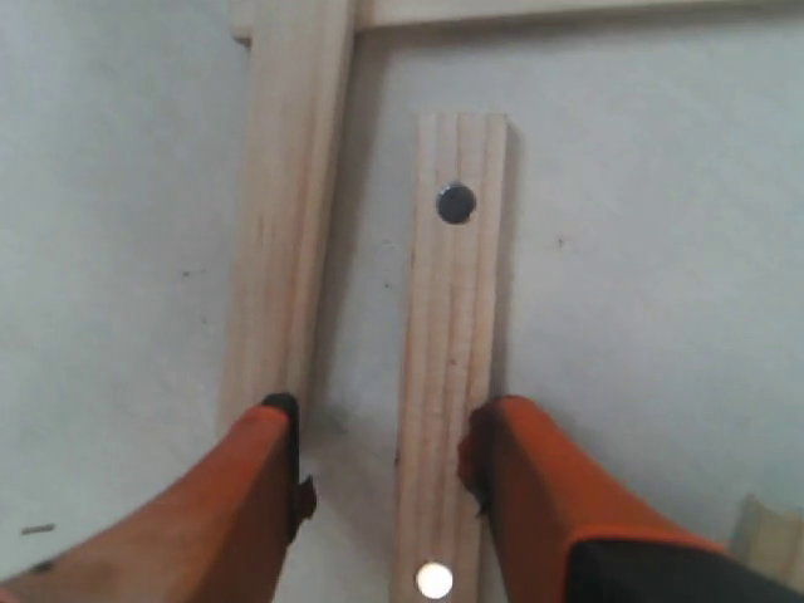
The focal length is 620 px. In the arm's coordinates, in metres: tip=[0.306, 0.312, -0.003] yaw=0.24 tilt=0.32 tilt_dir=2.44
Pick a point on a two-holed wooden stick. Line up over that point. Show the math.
Two-holed wooden stick: pixel (452, 314)
Spot straight below the gripper: (398, 437)
Offset right in the picture ≈ 0.009 m
Offset up in the picture ≈ 0.025 m
Picture right, in the arm's axes = (cos(yaw), sin(yaw)) = (cos(0.24), sin(0.24)) = (0.971, 0.238)
Picture up, in the arm's axes = (-sin(yaw), cos(yaw)) = (-0.238, 0.971)
Move = offset right × picture right + offset up × picture up = 0.009 × (0.971, 0.238) + 0.025 × (-0.238, 0.971) = (0.003, 0.026) m
New position = tip + move = (0.306, 0.312) + (0.003, 0.026) = (0.309, 0.338) m
Distance to move = √(0.003² + 0.026²) = 0.026 m
Lined up before moving (within 0.02 m)? 0.026 ≥ 0.02, so no
